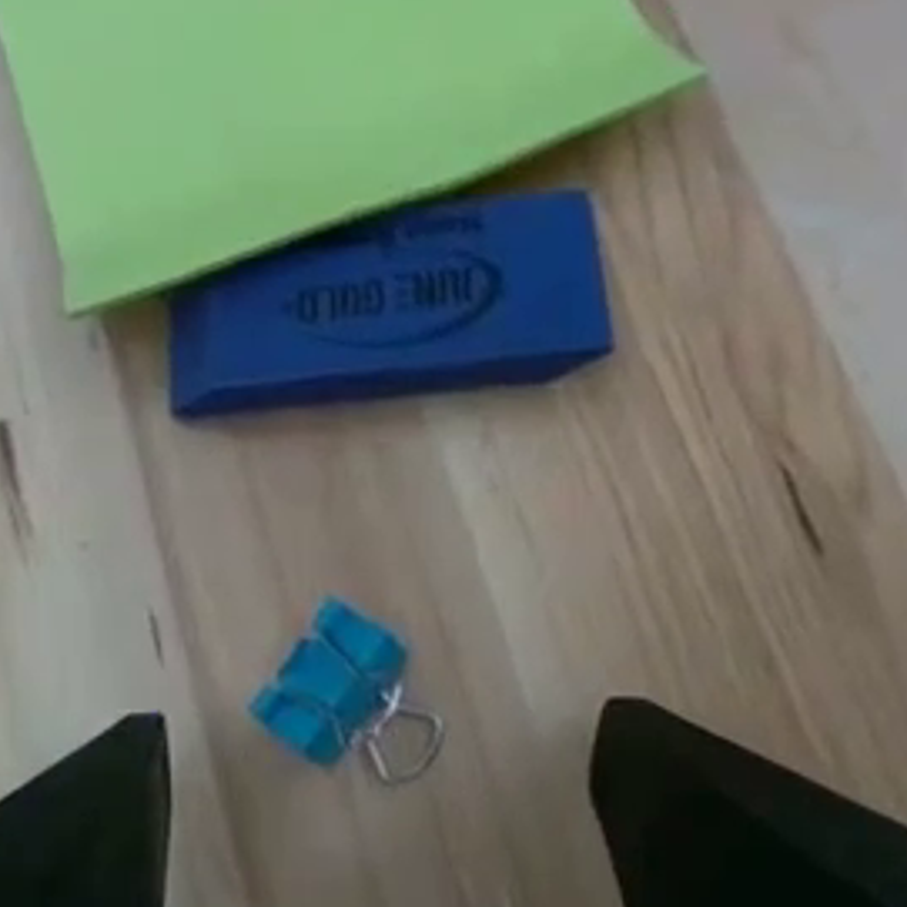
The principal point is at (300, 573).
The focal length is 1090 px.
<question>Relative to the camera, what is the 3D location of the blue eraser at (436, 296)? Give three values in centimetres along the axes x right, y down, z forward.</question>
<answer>[1.4, -2.8, 10.8]</answer>
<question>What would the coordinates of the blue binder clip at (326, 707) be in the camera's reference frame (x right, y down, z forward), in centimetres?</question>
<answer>[0.3, 1.3, 10.3]</answer>
